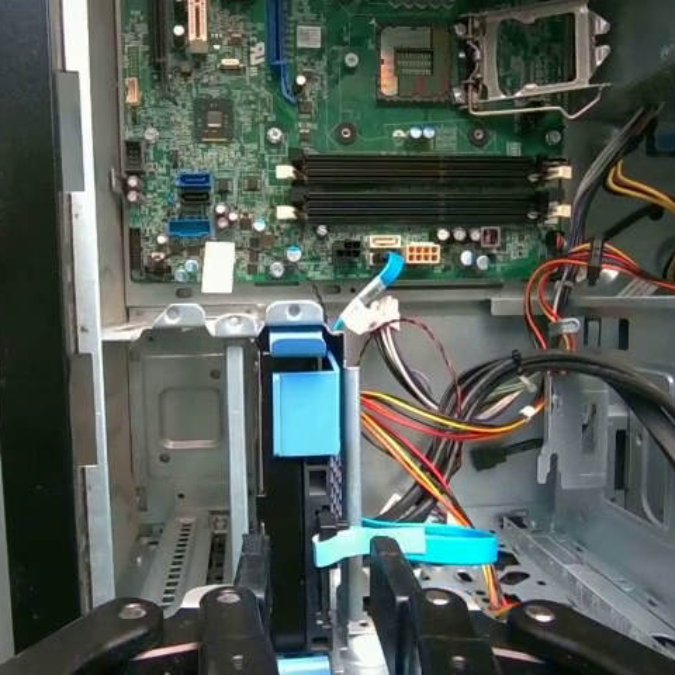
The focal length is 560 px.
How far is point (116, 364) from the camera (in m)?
0.29
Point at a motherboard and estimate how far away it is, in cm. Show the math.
Location: (301, 134)
Edges: (124, 142), (561, 142)
Size in the image = 561 - 124 = 437 px
True size ≈ 24.1 cm
Distance = focal length × true size / size in the image = 560 × 24.1 / 437 = 30.9 cm
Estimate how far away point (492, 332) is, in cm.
33.3
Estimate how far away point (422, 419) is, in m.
0.27
